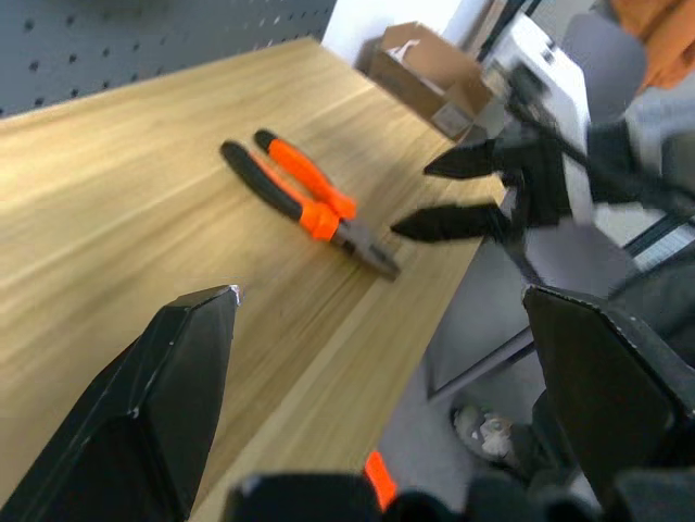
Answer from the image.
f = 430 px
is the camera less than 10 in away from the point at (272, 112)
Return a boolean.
False

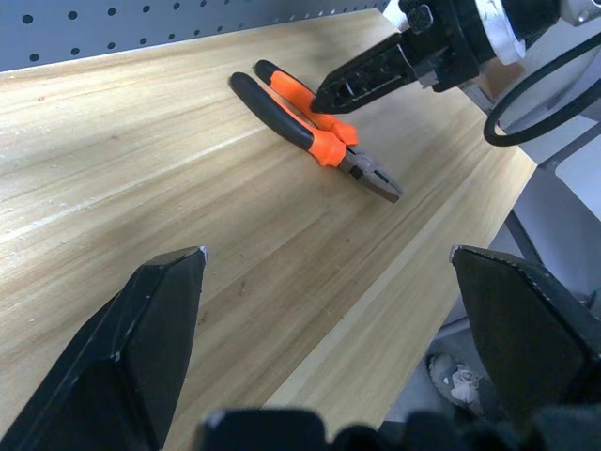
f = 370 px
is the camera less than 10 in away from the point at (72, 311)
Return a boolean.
True

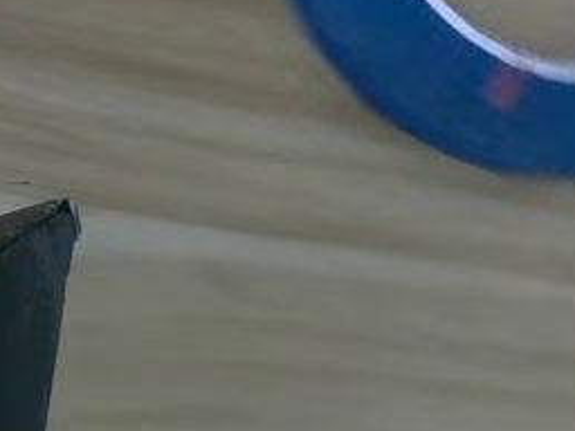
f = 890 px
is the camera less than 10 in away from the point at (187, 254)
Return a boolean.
True

